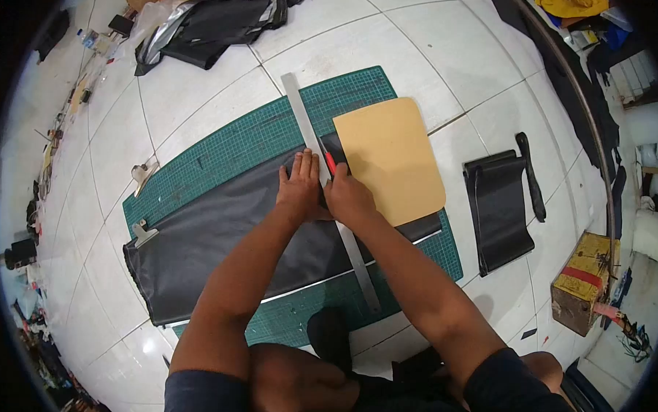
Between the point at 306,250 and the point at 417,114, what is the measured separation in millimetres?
409

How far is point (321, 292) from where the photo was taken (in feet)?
1.660

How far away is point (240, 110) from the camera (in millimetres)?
495

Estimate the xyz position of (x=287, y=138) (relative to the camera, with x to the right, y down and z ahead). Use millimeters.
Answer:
(-96, -154, 495)

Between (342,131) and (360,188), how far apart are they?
0.524 ft

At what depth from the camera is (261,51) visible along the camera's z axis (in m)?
0.489

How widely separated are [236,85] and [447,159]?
0.576 meters

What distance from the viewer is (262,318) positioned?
51.4 cm

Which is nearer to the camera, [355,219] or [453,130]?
[355,219]

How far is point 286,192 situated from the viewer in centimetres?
41.5

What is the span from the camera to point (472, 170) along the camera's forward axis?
0.475m

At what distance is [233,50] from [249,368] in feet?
2.349

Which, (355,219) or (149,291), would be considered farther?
(149,291)

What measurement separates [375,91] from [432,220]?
0.339 meters

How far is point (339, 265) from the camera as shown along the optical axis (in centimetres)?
49.9

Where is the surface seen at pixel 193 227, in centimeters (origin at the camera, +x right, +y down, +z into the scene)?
(-35.1, 5.3, 50.3)

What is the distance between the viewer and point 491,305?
19.78 inches

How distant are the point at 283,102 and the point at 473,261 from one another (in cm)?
63.8

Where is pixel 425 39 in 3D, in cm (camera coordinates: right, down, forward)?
(27.6, -49.3, 47.9)

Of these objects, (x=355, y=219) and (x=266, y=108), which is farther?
(x=266, y=108)

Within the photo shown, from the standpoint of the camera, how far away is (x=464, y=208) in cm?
49.5
